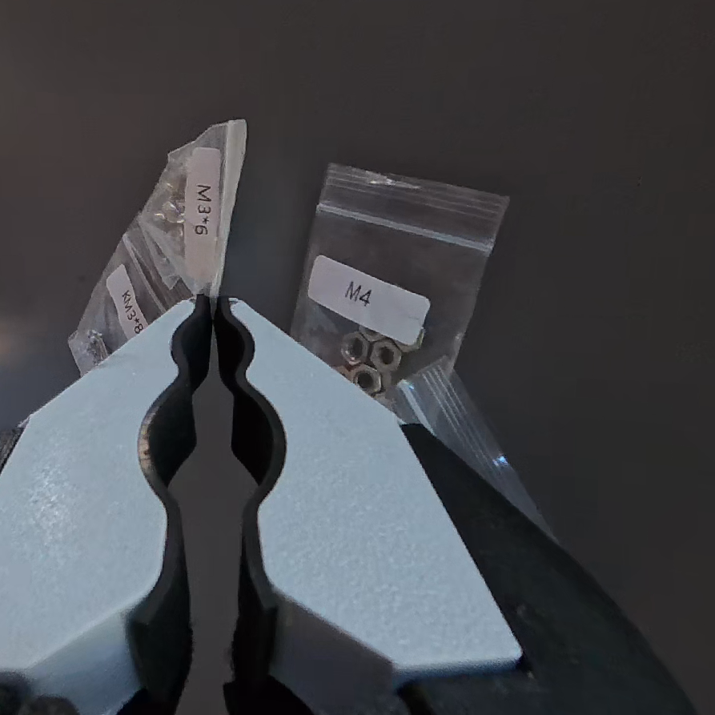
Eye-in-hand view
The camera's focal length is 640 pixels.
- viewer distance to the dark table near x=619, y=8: 11.5 centimetres
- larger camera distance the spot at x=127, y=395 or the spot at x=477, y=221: the spot at x=477, y=221
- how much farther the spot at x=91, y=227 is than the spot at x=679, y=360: 8.6 centimetres
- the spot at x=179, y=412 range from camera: 10.3 centimetres
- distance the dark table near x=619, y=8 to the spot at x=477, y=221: 3.8 centimetres
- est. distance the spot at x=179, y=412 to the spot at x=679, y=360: 7.9 centimetres
